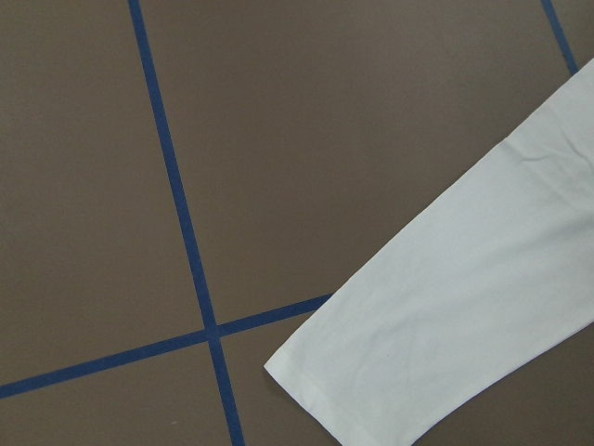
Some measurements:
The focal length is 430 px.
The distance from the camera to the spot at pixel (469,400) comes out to 36.0 centimetres.
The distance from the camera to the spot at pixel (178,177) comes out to 37.5 centimetres.
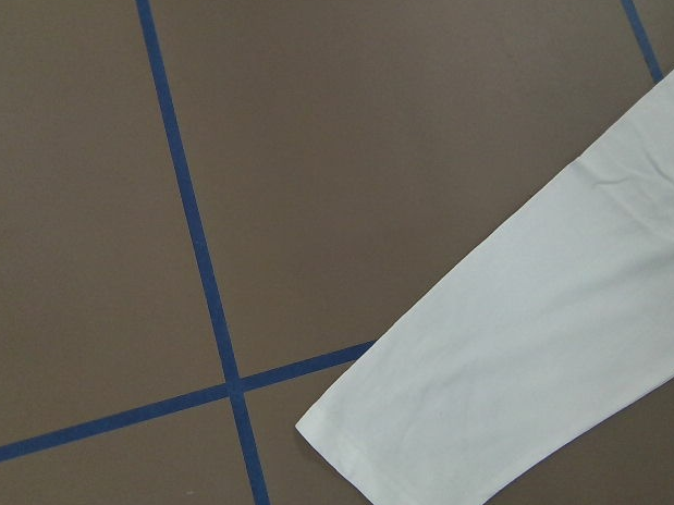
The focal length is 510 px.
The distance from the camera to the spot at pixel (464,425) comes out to 35.9 centimetres.
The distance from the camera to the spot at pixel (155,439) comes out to 34.5 centimetres.
